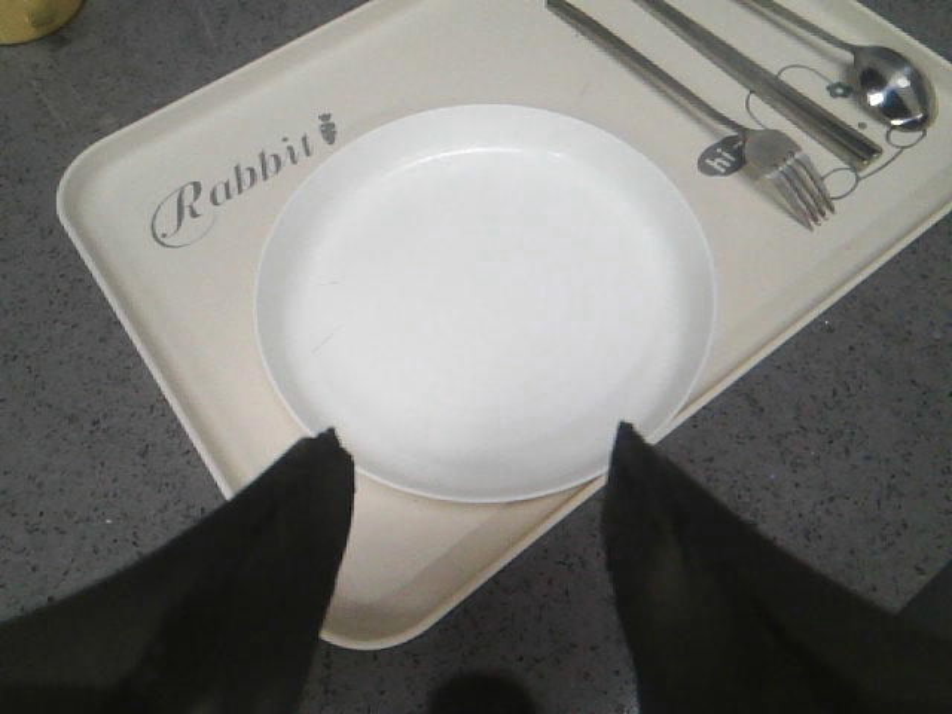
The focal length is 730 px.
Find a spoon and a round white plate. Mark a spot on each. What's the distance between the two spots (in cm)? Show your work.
Spoon: at (897, 89), depth ≈ 34.9 cm
Round white plate: at (487, 278), depth ≈ 31.3 cm
Gap in the image plane ≈ 21.6 cm
Depth gap = 34.9 - 31.3 = 3.6 cm
Straight-line distance = √(gap in the image plane² + depth gap²) = √(21.6² + 3.6²) = 21.9 cm
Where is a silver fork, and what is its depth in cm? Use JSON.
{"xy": [775, 156], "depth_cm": 33.1}
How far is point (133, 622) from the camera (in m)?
0.067
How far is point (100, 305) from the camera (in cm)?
31.7
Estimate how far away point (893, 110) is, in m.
0.346
